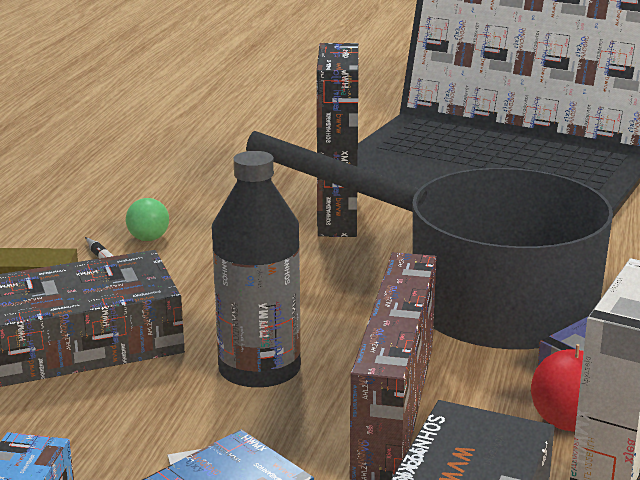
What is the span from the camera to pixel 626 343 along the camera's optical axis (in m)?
0.675

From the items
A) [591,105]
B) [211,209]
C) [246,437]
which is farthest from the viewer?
[591,105]

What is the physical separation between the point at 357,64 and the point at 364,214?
6.95 inches

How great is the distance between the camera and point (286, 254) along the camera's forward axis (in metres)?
0.895

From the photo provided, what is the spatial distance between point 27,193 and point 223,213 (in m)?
0.463

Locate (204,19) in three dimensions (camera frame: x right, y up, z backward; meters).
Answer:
(-0.188, 0.360, -1.931)

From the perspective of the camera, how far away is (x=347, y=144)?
113.9 centimetres

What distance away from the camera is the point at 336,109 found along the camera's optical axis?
1124 millimetres

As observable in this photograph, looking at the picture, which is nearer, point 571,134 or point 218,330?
point 218,330

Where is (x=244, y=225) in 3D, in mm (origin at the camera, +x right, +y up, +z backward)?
(-56, 11, -881)

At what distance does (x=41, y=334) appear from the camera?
92.8 cm

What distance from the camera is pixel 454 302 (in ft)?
3.235

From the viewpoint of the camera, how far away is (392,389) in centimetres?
78.7

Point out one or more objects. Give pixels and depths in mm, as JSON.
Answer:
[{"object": "pot", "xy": [497, 212], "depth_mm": 1109}, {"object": "laptop", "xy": [518, 94], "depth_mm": 1408}]

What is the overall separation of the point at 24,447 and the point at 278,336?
21.6cm

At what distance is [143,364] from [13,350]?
0.105 meters

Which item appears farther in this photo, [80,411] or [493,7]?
[493,7]

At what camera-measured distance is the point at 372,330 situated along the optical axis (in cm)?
83.9
